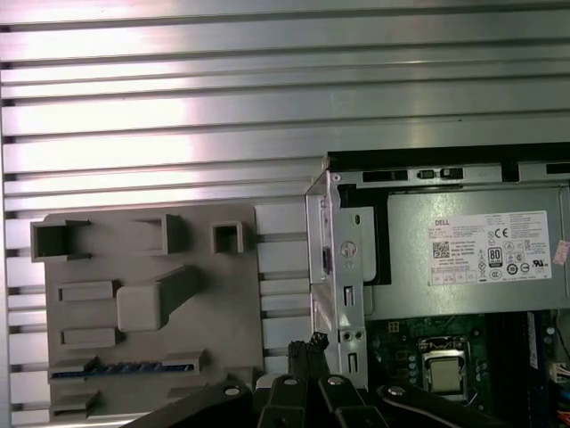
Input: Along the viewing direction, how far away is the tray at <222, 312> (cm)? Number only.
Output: 36.3
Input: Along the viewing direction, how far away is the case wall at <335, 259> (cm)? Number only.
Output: 20.1
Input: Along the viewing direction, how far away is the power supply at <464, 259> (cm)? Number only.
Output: 21.6
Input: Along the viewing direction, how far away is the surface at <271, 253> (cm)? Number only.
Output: 37.2
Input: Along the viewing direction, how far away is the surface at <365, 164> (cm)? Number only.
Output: 20.5
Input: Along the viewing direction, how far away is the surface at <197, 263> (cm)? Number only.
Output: 36.4
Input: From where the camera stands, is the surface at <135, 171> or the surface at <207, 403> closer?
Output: surface at <207, 403>
